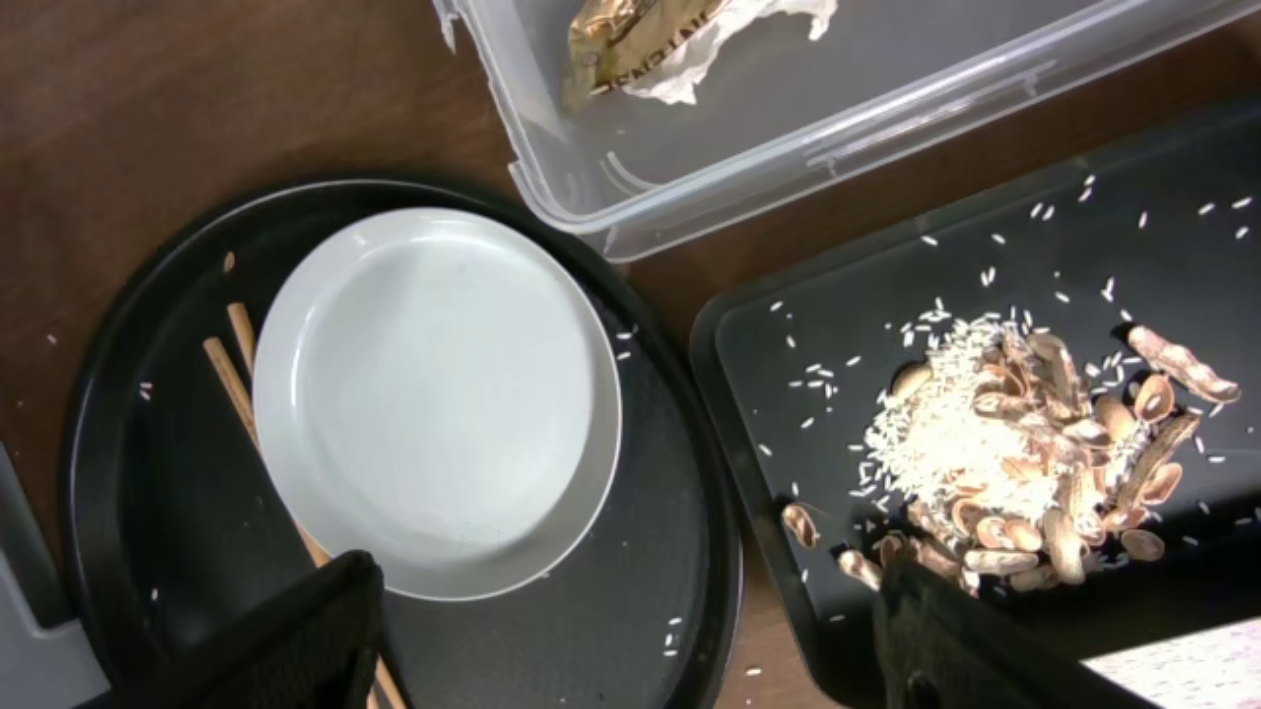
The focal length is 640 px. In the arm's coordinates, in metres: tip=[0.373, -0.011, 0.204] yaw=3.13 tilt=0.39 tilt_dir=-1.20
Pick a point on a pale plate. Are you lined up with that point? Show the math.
Pale plate: at (440, 392)
Going straight down, the gripper lands at: (694, 400)
Error right in the image ~ -0.126 m
Error up in the image ~ 0.000 m
Image right, in the arm's axes = (cos(yaw), sin(yaw)) = (cos(3.13), sin(3.13)) = (-1.000, 0.012)
Image up, in the arm's axes = (-sin(yaw), cos(yaw)) = (-0.012, -1.000)
Move = error right * image right + error up * image up = -0.126 * (-1.000, 0.012) + 0.000 * (-0.012, -1.000) = (0.126, -0.002) m
New position = tip + move = (0.373, -0.011) + (0.126, -0.002) = (0.499, -0.013) m
Length of the move = sqrt(0.126**2 + (-0.002)**2) = 0.126 m
Lined up (within 0.02 m)? 0.126 >= 0.02, so no
